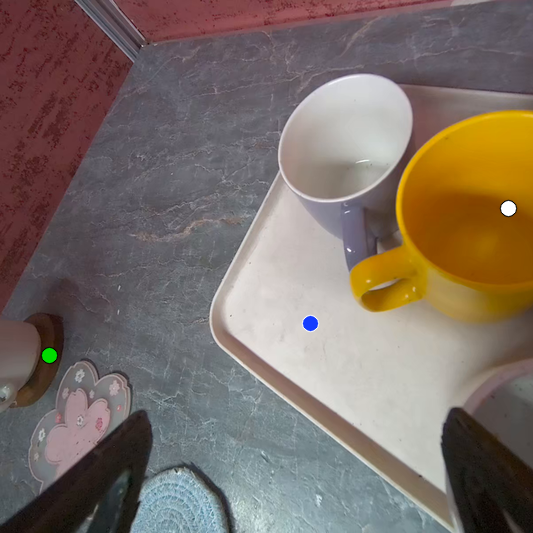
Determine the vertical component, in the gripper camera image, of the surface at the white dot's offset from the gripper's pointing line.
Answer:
31 mm up.
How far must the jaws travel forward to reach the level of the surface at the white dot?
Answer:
113 mm.
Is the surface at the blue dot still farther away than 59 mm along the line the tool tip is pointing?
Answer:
Yes.
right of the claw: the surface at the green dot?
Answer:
No.
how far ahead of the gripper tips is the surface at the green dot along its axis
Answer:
219 mm.
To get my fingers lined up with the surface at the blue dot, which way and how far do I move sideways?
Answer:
17 mm to the right.
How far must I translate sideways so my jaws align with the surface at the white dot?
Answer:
134 mm to the right.
